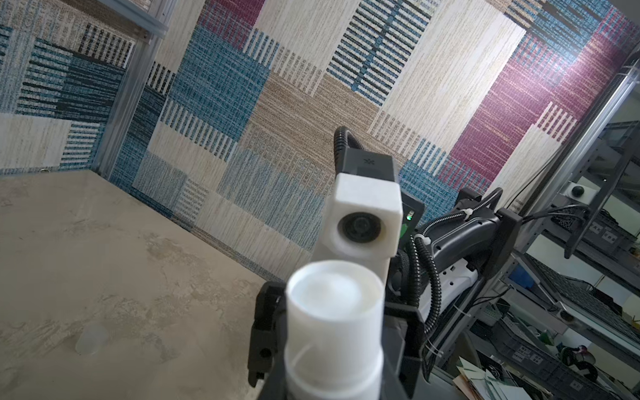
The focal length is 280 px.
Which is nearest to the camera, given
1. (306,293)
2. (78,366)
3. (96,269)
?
(306,293)

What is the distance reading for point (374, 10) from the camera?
64.6 centimetres

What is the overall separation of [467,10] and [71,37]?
83.6 centimetres

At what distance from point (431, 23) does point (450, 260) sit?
541 millimetres

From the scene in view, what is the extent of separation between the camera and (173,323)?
1.556ft

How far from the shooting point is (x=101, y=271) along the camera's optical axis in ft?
1.602

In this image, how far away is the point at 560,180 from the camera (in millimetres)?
640

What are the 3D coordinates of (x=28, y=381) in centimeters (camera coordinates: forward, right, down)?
(31.4, -31.6, 18.6)

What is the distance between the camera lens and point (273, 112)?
71.9 cm

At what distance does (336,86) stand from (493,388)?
0.863m

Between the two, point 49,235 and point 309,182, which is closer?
point 49,235

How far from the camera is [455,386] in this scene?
74.8cm

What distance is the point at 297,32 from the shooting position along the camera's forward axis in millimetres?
678

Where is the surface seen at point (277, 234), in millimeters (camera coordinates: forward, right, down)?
(774, -116, 90)

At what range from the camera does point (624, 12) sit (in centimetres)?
58.7

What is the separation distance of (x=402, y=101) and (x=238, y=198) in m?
0.486

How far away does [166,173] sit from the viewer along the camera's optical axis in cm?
78.7

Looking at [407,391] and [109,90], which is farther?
[109,90]

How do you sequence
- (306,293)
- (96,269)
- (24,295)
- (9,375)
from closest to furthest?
1. (306,293)
2. (9,375)
3. (24,295)
4. (96,269)

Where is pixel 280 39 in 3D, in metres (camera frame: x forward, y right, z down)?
(0.686, -0.093, -0.363)

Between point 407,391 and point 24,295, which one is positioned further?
point 24,295

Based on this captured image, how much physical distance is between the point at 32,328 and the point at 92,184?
421 millimetres

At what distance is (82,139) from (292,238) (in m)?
0.563
